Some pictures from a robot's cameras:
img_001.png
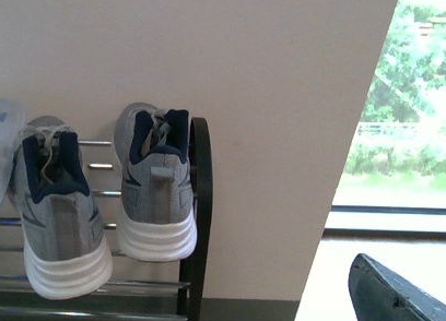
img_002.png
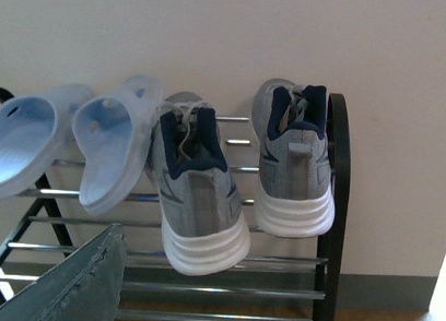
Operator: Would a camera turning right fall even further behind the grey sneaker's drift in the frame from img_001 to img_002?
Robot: no
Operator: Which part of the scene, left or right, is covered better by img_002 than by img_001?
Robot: left
